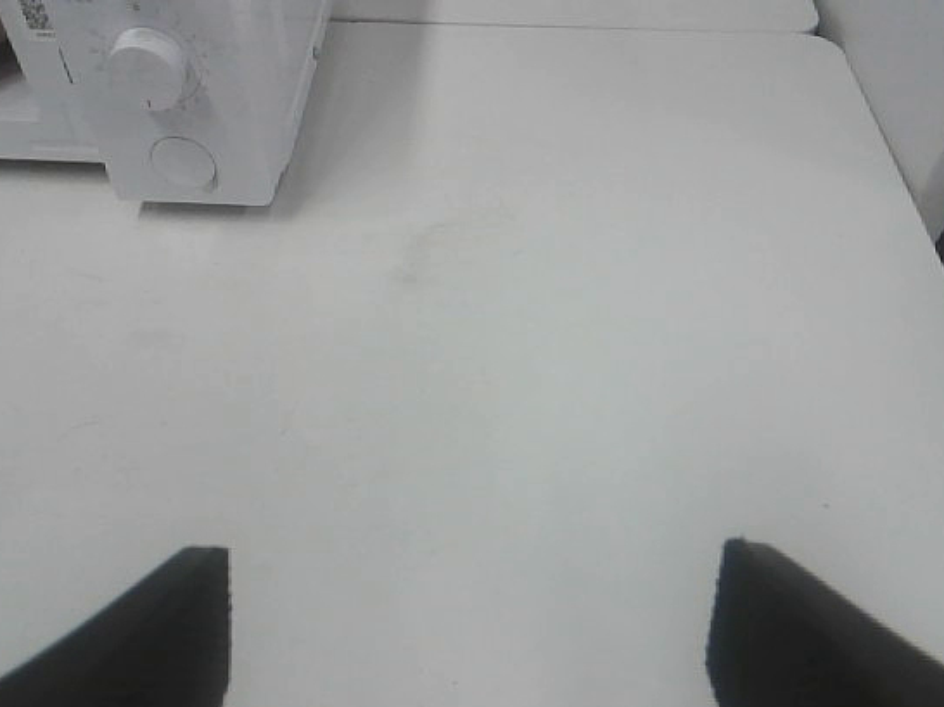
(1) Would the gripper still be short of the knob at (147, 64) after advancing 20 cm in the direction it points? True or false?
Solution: true
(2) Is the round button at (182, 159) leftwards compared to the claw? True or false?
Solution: true
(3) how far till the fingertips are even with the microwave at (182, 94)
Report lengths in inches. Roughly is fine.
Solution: 15 in or so.
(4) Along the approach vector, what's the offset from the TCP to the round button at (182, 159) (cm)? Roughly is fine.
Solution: The round button at (182, 159) is 39 cm ahead.
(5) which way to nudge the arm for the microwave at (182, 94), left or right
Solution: Left, that's it.
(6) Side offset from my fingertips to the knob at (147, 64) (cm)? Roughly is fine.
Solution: 15 cm left or so.
